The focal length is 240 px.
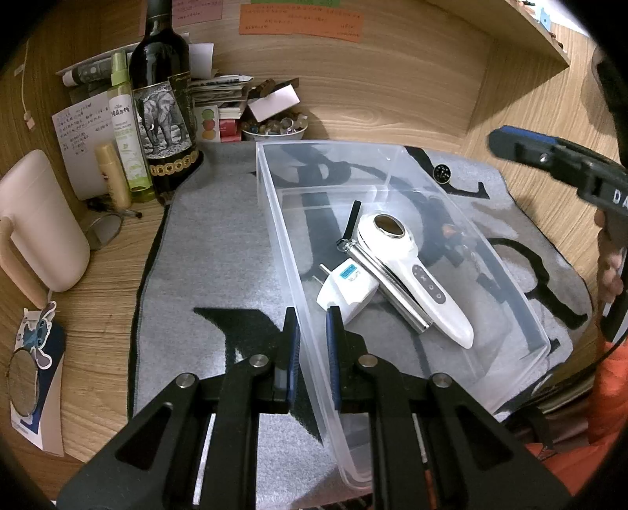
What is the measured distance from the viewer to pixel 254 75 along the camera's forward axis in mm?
318

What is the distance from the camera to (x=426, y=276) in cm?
19.4

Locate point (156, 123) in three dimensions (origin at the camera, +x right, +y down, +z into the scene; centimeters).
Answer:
(-16.0, -13.5, 18.2)

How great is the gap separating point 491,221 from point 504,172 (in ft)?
0.619

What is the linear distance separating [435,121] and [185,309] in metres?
0.577

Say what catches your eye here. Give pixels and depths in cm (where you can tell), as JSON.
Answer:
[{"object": "thin black strip", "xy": [351, 219], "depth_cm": 25.5}, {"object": "dark wine bottle", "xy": [165, 110], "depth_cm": 17.7}, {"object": "metal cylinder", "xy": [388, 290], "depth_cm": 19.2}, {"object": "clear plastic bin", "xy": [283, 251]}, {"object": "pale pink jug", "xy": [39, 219]}, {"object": "wooden bench", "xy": [98, 314]}]

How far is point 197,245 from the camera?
0.720 feet

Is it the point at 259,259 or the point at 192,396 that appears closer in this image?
the point at 192,396

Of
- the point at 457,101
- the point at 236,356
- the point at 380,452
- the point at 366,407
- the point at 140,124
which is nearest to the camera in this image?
the point at 380,452

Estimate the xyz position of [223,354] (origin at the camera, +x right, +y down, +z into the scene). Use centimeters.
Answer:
(-6.5, 7.2, 15.6)

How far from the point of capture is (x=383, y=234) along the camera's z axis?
0.655ft

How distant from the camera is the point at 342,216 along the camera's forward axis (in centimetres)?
26.6

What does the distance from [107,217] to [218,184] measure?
7.05 inches

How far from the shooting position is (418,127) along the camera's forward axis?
444 mm

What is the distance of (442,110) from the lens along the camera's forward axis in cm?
41.2

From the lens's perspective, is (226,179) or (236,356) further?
(226,179)

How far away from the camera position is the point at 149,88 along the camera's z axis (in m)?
0.153

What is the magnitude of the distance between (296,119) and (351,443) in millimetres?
415
